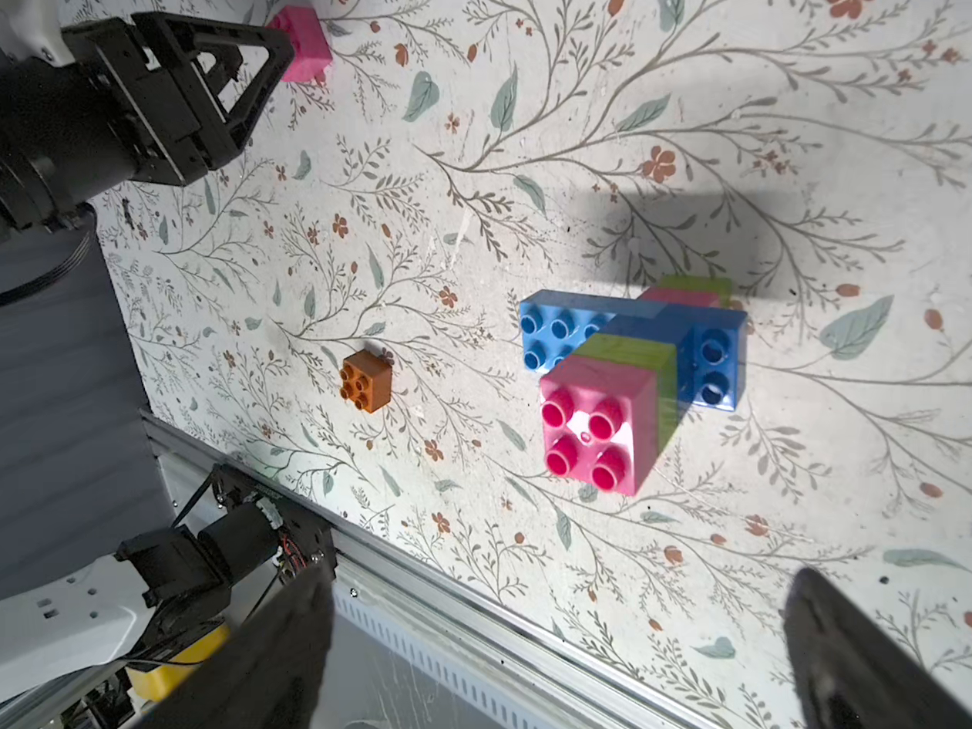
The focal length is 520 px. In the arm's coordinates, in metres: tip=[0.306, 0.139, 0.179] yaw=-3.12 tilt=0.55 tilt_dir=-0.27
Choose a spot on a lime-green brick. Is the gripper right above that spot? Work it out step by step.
Lime-green brick: pixel (706, 282)
Where the gripper would land: (727, 360)
Offset right in the image ≈ -0.026 m
Offset up in the image ≈ 0.011 m
Image right, in the arm's axes = (cos(yaw), sin(yaw)) = (cos(-3.12), sin(-3.12)) = (-1.000, -0.022)
Image up, in the arm's axes = (-sin(yaw), cos(yaw)) = (0.022, -1.000)
Move = offset right × image right + offset up × image up = -0.026 × (-1.000, -0.022) + 0.011 × (0.022, -1.000) = (0.026, -0.010) m
New position = tip + move = (0.306, 0.139) + (0.026, -0.010) = (0.332, 0.129) m
Distance to move = √(0.026² + (-0.010)²) = 0.028 m
Lined up (within 0.02 m)? 0.028 ≥ 0.02, so no
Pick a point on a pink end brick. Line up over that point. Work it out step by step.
Pink end brick: pixel (598, 411)
Where the gripper would land: (727, 360)
Offset right in the image ≈ -0.022 m
Offset up in the image ≈ 0.004 m
Image right, in the arm's axes = (cos(yaw), sin(yaw)) = (cos(-3.12), sin(-3.12)) = (-1.000, -0.022)
Image up, in the arm's axes = (-sin(yaw), cos(yaw)) = (0.022, -1.000)
Move = offset right × image right + offset up × image up = -0.022 × (-1.000, -0.022) + 0.004 × (0.022, -1.000) = (0.022, -0.004) m
New position = tip + move = (0.306, 0.139) + (0.022, -0.004) = (0.328, 0.135) m
Distance to move = √(0.022² + (-0.004)²) = 0.022 m
Lined up before moving (within 0.02 m)? 0.022 ≥ 0.02, so no
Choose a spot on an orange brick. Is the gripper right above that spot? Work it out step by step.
Orange brick: pixel (367, 369)
Where the gripper would land: (727, 360)
Offset right in the image ≈ -0.264 m
Offset up in the image ≈ -0.085 m
Image right, in the arm's axes = (cos(yaw), sin(yaw)) = (cos(-3.12), sin(-3.12)) = (-1.000, -0.022)
Image up, in the arm's axes = (-sin(yaw), cos(yaw)) = (0.022, -1.000)
Move = offset right × image right + offset up × image up = -0.264 × (-1.000, -0.022) + (-0.085) × (0.022, -1.000) = (0.262, 0.091) m
New position = tip + move = (0.306, 0.139) + (0.262, 0.091) = (0.568, 0.230) m
Distance to move = √(0.262² + 0.091²) = 0.277 m
Lined up (within 0.02 m)? 0.277 ≥ 0.02, so no
